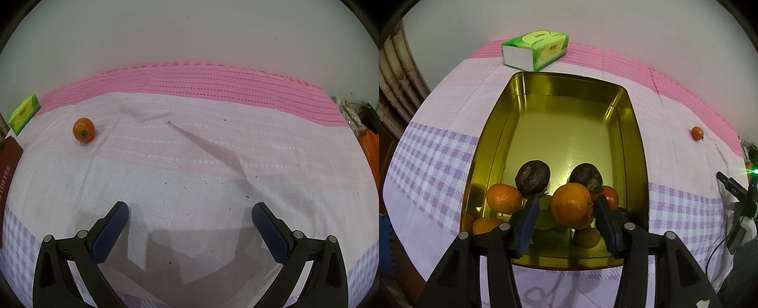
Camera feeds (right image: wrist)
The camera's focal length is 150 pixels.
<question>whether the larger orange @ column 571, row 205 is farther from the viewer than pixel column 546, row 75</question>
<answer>no</answer>
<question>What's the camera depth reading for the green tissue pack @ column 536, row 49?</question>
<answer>Roughly 20.6 centimetres from the viewpoint.</answer>
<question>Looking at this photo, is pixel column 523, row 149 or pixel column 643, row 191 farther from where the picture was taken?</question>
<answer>Pixel column 523, row 149 lies farther out.</answer>
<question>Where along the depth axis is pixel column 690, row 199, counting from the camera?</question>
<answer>I'd say 18.0 centimetres.</answer>
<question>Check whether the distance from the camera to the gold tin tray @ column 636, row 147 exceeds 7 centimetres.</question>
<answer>yes</answer>
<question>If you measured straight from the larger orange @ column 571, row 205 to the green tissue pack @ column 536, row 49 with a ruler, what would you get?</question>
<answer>~26.7 centimetres</answer>
